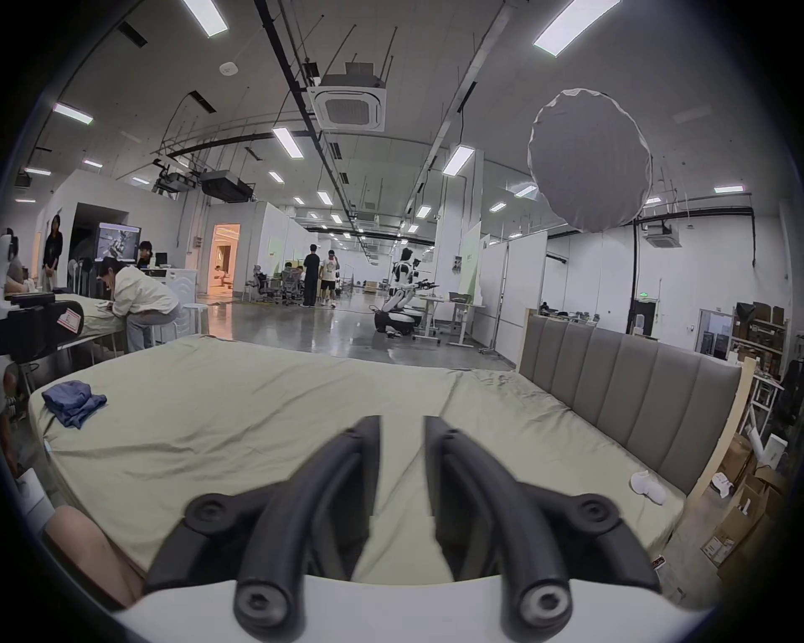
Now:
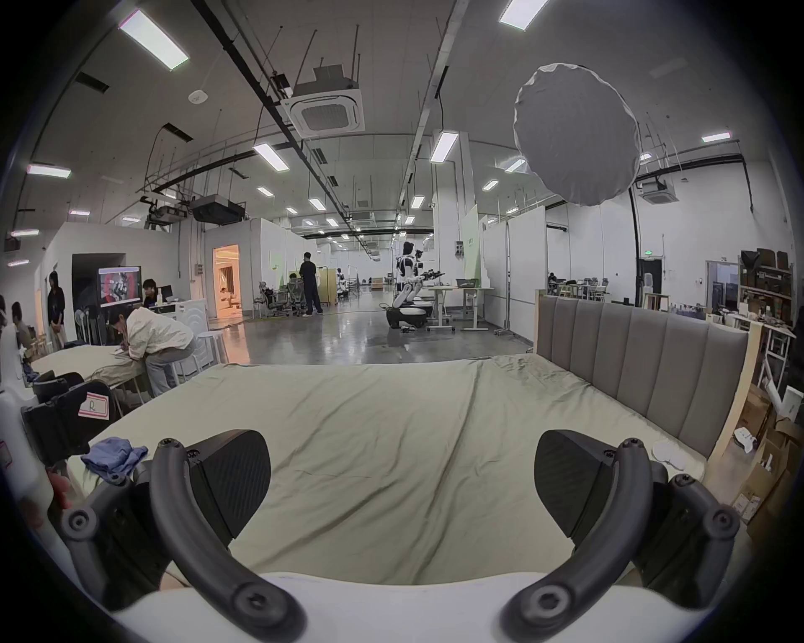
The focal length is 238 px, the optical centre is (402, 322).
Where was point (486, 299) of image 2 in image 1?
[476, 317]
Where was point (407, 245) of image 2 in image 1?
[406, 251]
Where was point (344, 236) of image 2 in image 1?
[346, 235]
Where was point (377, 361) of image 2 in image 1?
[357, 358]
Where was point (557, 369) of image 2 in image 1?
[537, 390]
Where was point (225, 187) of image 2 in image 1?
[237, 165]
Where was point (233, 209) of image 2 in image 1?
[241, 188]
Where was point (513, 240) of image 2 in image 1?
[511, 262]
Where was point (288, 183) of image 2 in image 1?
[300, 172]
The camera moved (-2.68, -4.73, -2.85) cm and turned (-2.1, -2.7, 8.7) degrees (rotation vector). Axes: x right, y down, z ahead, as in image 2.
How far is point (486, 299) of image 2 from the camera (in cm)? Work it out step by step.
Same point in image 1: (476, 317)
Lens distortion: small
Without the rotation = (476, 317) rotated by (2.1, 2.7, -8.7) degrees = (486, 296)
Parallax in y = 296 - 299 = -3 px, too small to triangulate
Estimated depth ≈ 440.4 cm
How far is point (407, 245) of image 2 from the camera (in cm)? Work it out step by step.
Same point in image 1: (406, 251)
Lens distortion: small
Without the rotation = (406, 251) rotated by (2.1, 2.7, -8.7) degrees = (406, 241)
Parallax in y = 241 - 245 = -4 px, too small to triangulate
Estimated depth ≈ 427.6 cm
